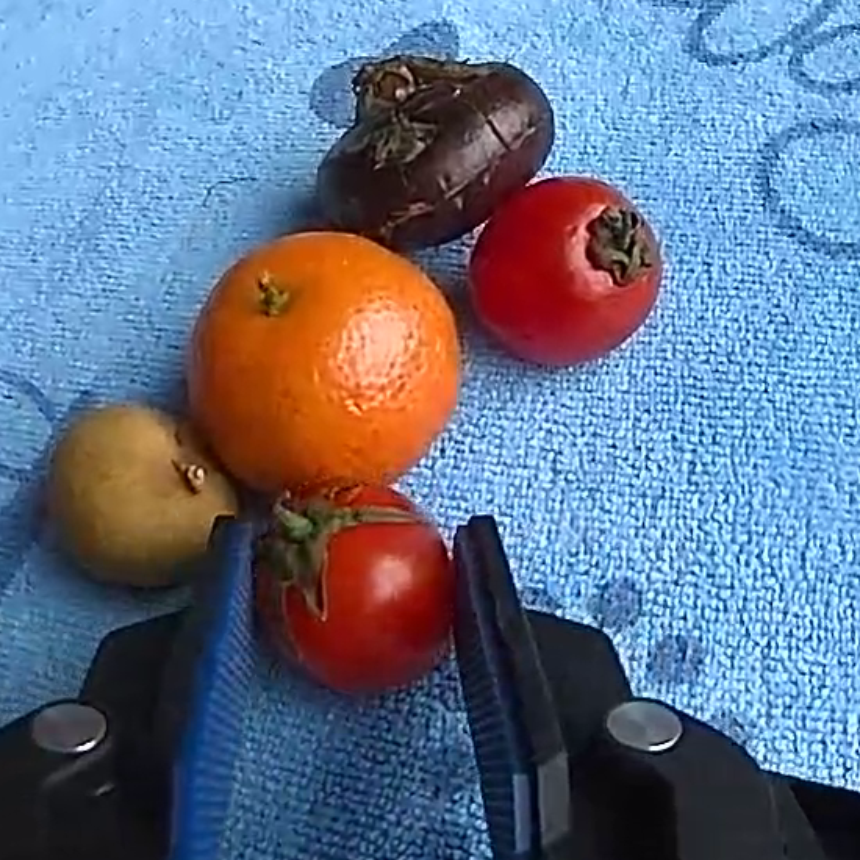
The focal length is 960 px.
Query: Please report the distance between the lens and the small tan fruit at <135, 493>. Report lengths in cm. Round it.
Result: It's about 13 cm away.
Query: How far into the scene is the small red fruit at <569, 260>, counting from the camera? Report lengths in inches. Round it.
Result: Looks like 5 in.
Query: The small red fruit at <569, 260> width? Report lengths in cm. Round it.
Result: Close to 3 cm.
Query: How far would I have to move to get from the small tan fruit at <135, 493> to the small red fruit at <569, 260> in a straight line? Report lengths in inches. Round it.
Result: Roughly 3 in.
